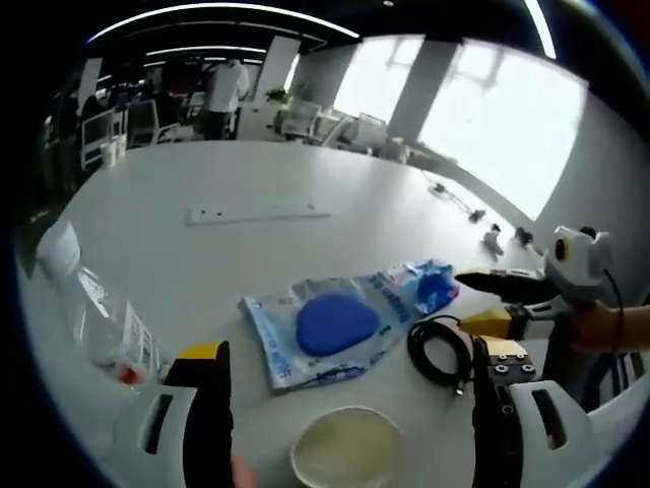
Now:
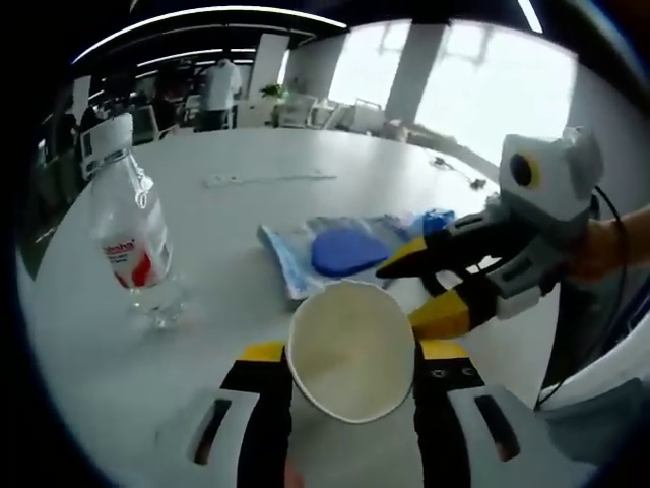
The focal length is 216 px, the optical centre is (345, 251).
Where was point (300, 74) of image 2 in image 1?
[307, 81]
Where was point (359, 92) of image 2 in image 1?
[363, 106]
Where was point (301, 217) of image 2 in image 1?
[288, 277]
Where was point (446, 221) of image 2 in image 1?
[443, 278]
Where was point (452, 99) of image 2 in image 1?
[457, 120]
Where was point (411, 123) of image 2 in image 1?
[414, 141]
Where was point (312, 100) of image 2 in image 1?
[316, 108]
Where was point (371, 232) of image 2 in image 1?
[362, 295]
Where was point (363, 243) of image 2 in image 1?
[352, 313]
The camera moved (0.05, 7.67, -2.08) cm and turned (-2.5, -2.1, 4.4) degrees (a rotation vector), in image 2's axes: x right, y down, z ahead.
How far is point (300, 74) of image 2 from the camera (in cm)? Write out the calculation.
In image 1: (307, 81)
Lens distortion: too large to triangulate
Depth by eye ≈ 411.6 cm
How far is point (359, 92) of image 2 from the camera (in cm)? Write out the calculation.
In image 1: (363, 106)
Lens distortion: too large to triangulate
Depth by eye ≈ 300.6 cm
